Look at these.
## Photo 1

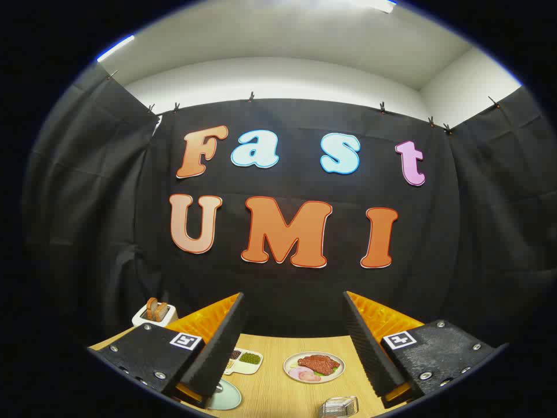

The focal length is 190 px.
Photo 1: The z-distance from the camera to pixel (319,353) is 47.1 cm.
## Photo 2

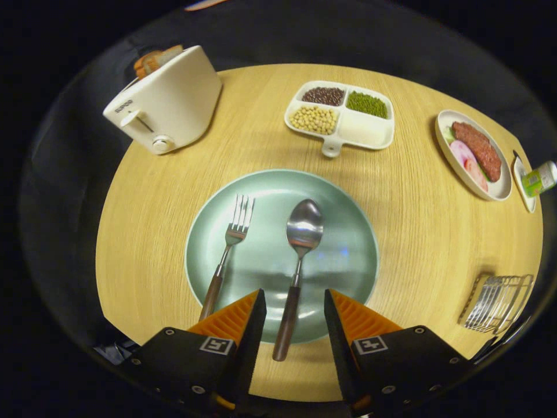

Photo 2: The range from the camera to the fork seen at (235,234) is 22.0 cm.
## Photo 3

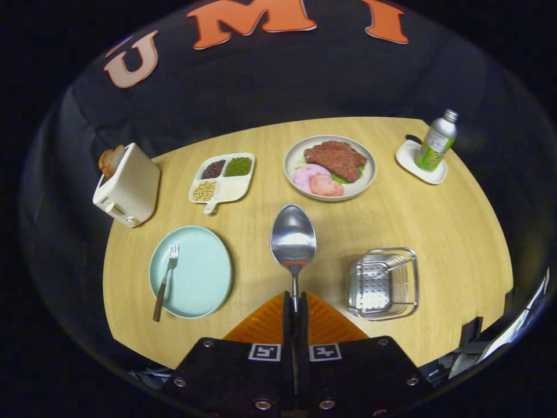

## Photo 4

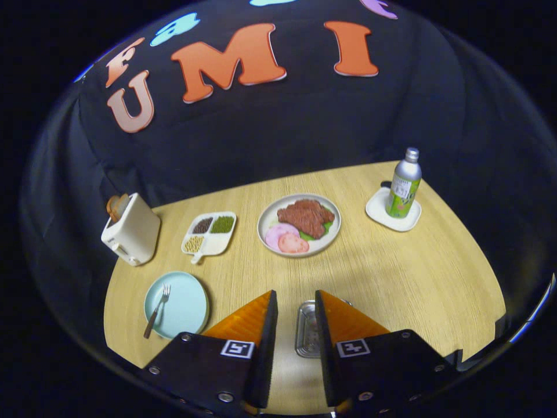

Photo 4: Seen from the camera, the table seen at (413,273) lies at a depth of 29.5 cm.
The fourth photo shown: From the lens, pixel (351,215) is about 46.4 cm away.
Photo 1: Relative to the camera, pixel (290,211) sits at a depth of 77.7 cm.
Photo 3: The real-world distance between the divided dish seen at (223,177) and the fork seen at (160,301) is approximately 34.6 cm.
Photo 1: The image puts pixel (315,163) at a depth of 79.0 cm.
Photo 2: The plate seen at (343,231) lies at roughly 19.8 cm from the camera.
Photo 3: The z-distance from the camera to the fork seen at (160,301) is 27.2 cm.
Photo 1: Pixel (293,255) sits 76.0 cm from the camera.
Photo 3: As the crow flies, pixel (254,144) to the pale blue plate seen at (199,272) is 41.1 cm.
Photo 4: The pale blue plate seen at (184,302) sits 35.5 cm from the camera.
